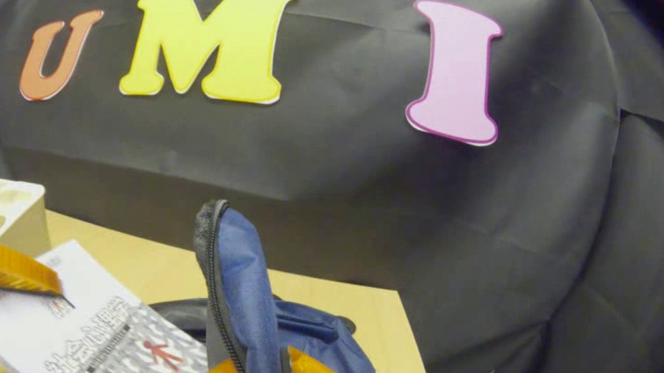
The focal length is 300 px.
depth to the spot at pixel (127, 63): 19 inches.
3D dist the spot at pixel (127, 63) to the spot at pixel (210, 180): 14 inches.
the spot at pixel (210, 180) distance to camera: 20 inches.
the spot at pixel (430, 140) depth: 19 inches.
the spot at pixel (335, 178) camera depth: 20 inches.
nearer the camera, the spot at pixel (237, 316) or the spot at pixel (460, 298): The spot at pixel (237, 316).
